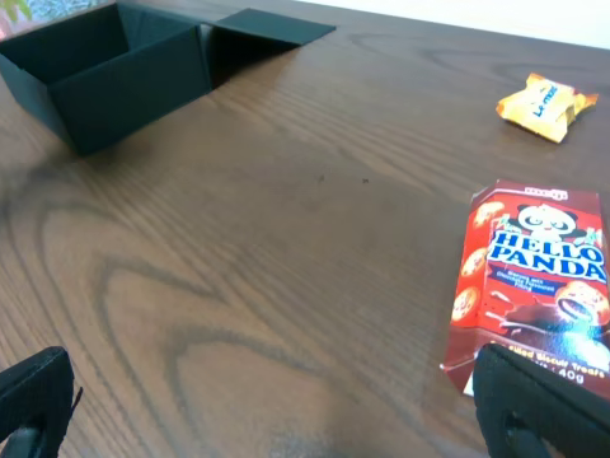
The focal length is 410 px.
The yellow cracker packet at (545,106) sideways from the fingers: how far? Roughly is fine.
=> 25 centimeters to the right
Up or down relative to the camera picture to get the arm pointing at the yellow cracker packet at (545,106)?
=> up
gripper to the Hello Panda box at (534,294): go left or go right?
=> right
Work out how far the yellow cracker packet at (545,106) is from the camera's viewpoint. Roughly is fine.
=> 37 centimeters
8.4 centimeters forward along the gripper axis — would that still leave it short of the Hello Panda box at (534,294)? (Y/N)
=> Y
